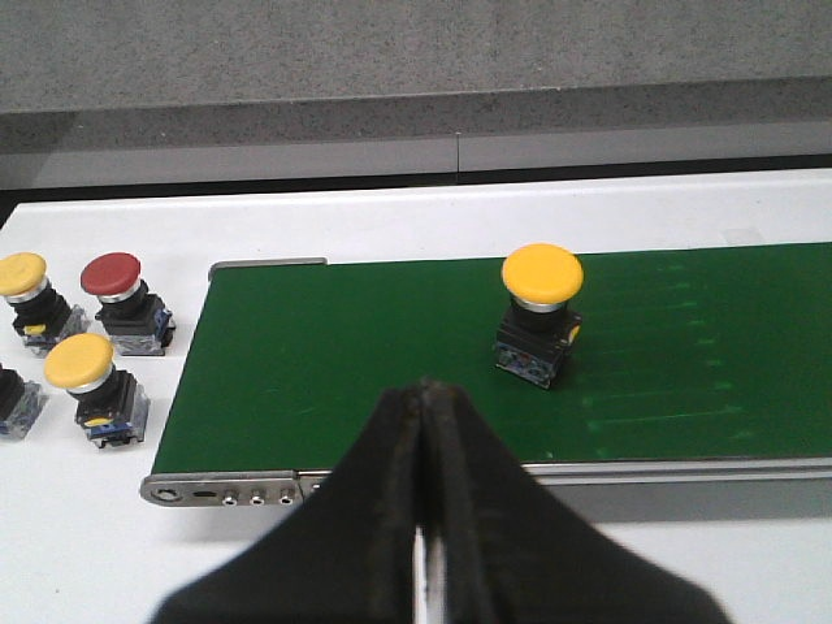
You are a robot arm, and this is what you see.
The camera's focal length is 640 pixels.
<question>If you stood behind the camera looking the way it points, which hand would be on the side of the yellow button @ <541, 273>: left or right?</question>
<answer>Right.</answer>
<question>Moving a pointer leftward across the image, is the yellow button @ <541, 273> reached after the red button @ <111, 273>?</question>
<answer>No.</answer>
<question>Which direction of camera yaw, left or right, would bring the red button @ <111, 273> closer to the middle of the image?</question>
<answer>Left.</answer>
